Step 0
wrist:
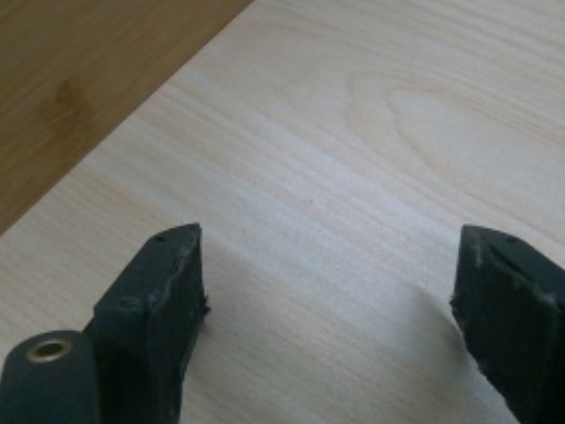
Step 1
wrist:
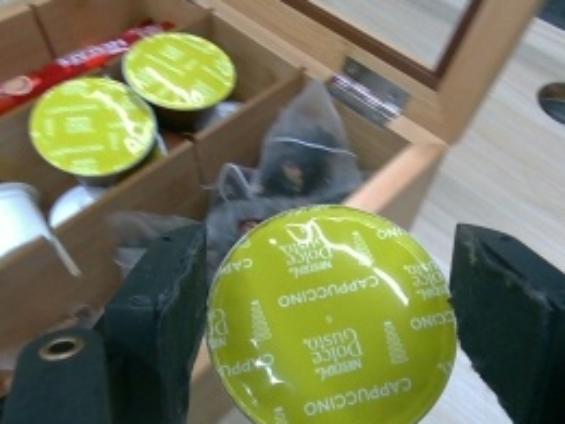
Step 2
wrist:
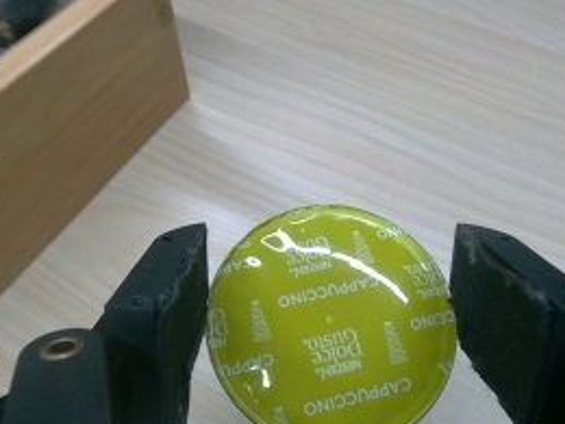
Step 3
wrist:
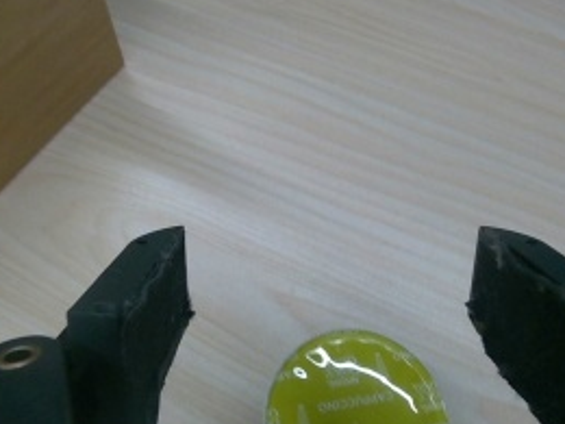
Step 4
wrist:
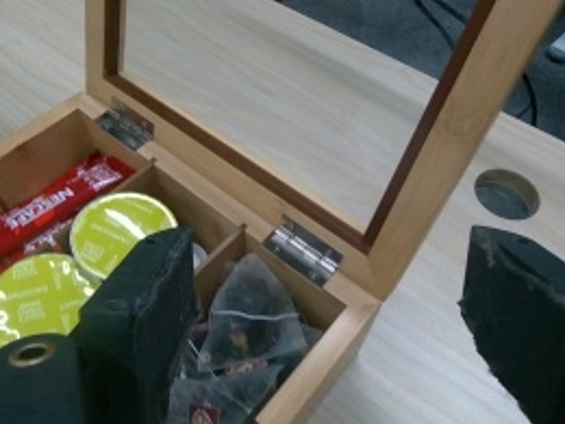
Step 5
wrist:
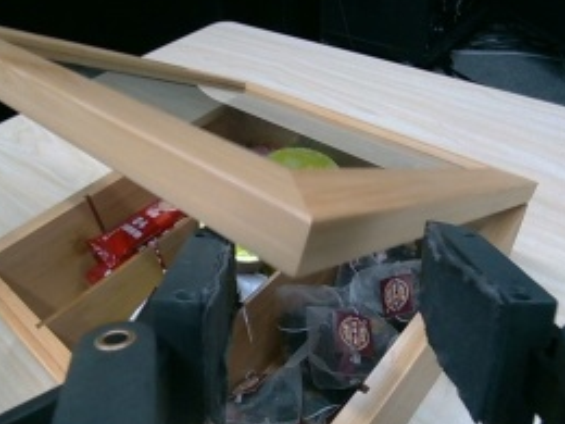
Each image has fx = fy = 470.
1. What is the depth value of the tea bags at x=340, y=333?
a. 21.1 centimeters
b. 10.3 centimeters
a
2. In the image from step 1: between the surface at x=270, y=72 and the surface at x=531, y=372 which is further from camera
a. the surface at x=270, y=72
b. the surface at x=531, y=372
a
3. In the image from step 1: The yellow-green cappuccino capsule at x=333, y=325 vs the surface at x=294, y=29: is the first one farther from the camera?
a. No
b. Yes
a
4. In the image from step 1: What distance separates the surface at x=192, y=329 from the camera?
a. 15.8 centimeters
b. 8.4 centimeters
b
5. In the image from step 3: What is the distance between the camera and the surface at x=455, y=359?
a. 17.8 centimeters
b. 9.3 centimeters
a
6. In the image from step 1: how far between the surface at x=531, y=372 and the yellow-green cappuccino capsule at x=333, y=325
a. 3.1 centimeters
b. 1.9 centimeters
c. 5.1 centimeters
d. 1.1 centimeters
a
